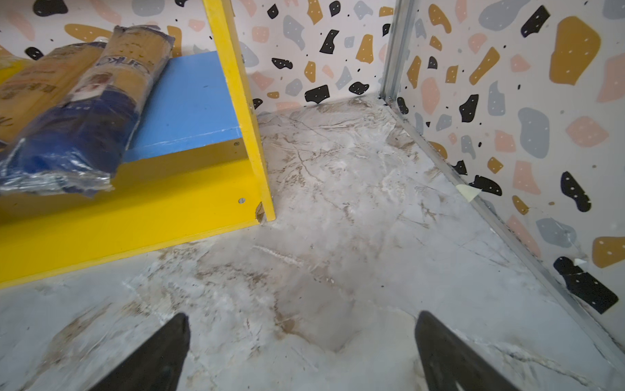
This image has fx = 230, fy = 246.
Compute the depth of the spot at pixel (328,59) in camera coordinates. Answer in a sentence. That's 474 millimeters.
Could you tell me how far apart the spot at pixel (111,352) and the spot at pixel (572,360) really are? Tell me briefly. About 428 millimeters apart.
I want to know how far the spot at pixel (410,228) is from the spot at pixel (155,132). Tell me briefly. About 302 millimeters apart.
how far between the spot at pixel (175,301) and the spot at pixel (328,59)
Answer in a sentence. I'd say 473 millimeters.
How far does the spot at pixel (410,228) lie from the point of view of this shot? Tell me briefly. 300 millimeters, roughly.
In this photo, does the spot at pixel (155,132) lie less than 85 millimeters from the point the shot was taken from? No.
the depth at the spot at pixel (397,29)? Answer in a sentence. I'd estimate 454 millimeters.
